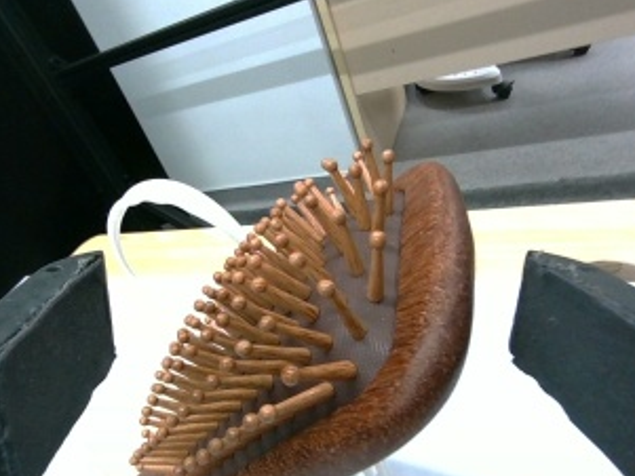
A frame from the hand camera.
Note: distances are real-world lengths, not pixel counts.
the spot at pixel column 471, row 74–the spot at pixel column 279, row 411 distance - 1813 mm
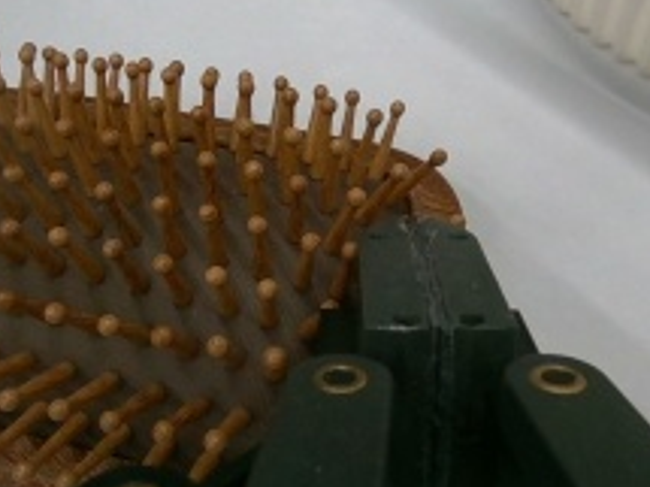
the spot at pixel column 25, row 279–the spot at pixel column 198, row 434 distance - 40 mm
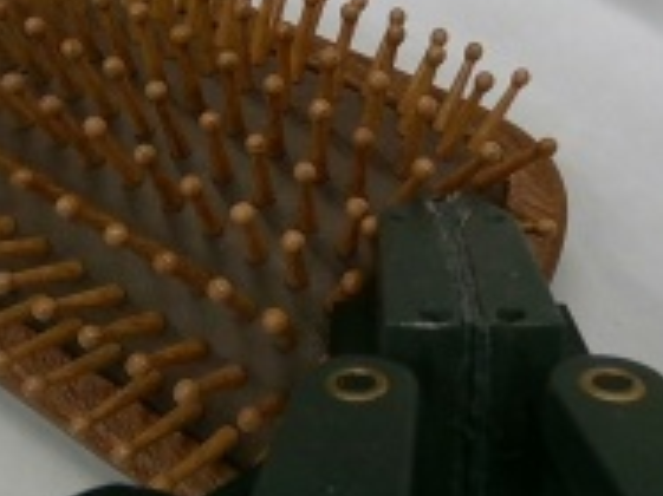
the spot at pixel column 65, row 132–the spot at pixel column 540, row 15 distance - 105 mm
